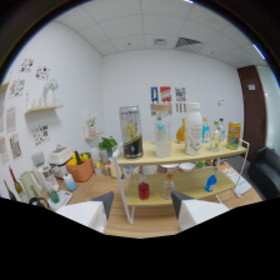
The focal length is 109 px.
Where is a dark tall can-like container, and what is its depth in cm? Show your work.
Pixel: (131, 131)
Edges: (128, 106), (134, 158)
Apparent size = sqrt((134 - 128)**2 + (158 - 106)**2) = 52 px
Actual size ~ 13.8 cm
Distance = focal length * actual size / apparent size = 109 * 13.8 / 52 = 28.9 cm
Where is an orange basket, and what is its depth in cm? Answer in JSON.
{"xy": [81, 170], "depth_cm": 66.9}
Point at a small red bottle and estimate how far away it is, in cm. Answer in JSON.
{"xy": [144, 189], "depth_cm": 33.7}
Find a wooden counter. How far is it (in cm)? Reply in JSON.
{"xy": [150, 219], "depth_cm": 40.4}
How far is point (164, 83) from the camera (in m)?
1.859
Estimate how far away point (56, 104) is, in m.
0.798
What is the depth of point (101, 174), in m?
0.811
